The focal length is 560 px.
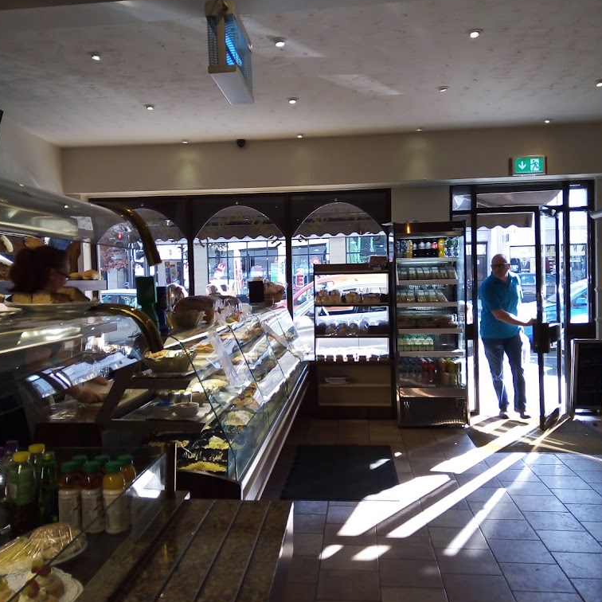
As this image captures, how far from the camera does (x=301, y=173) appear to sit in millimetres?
7032

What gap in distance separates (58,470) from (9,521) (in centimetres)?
26

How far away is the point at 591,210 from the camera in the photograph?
23.2ft

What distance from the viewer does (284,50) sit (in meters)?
4.35

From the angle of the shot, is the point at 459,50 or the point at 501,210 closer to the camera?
the point at 459,50

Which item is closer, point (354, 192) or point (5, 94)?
point (5, 94)

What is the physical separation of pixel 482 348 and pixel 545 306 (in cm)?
113

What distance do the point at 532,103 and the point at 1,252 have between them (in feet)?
18.2

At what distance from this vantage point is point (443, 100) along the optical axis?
5654 millimetres

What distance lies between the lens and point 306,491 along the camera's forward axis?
185 inches

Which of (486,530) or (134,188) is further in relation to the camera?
(134,188)

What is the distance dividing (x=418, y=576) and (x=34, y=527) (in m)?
2.24

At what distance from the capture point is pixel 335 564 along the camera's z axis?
3.46 m

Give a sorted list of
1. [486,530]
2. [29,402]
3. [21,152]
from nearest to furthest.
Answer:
1. [29,402]
2. [486,530]
3. [21,152]

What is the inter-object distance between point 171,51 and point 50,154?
3369 millimetres

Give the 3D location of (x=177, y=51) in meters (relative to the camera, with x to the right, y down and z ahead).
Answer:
(-0.94, -1.90, 4.31)

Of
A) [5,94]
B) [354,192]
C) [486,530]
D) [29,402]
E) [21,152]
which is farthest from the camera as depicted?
[354,192]

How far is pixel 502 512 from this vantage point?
4166mm

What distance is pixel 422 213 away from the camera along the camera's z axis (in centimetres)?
723

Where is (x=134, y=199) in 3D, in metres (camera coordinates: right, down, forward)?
(-2.25, -1.38, 7.63)

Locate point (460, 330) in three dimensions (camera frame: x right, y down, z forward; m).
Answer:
(1.92, 0.35, 6.80)

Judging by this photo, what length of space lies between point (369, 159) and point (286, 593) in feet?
16.9

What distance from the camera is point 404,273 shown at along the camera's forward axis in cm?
691
